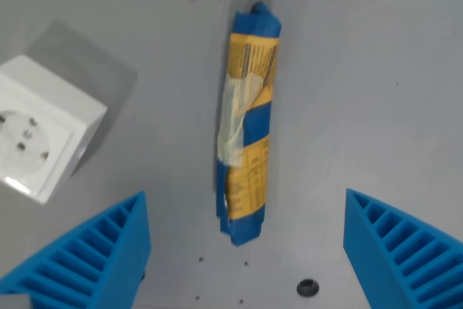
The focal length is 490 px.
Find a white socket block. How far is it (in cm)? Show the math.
Pixel: (40, 123)
Edge pixels: (0, 180), (57, 76)
Size in pixels = sqrt((57 - 0)^2 + (180 - 76)^2) = 119 px
True size: about 7.6 cm
Distance = focal length * true size / size in pixels = 490 * 7.6 / 119 = 31.3 cm
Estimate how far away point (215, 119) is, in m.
0.343
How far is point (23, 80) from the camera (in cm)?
29.7
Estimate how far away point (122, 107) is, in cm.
34.0
